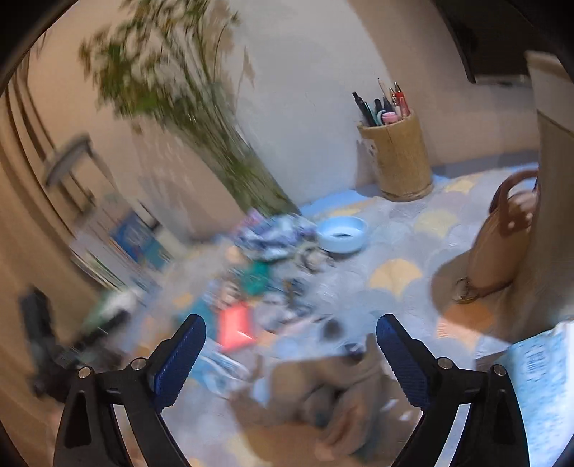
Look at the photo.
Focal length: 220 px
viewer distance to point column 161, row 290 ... 0.486 meters.
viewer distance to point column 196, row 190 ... 0.484 meters.
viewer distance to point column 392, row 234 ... 0.257 meters.
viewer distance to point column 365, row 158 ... 0.349 meters.
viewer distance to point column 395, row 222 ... 0.265 meters.
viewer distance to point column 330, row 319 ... 0.225 meters.
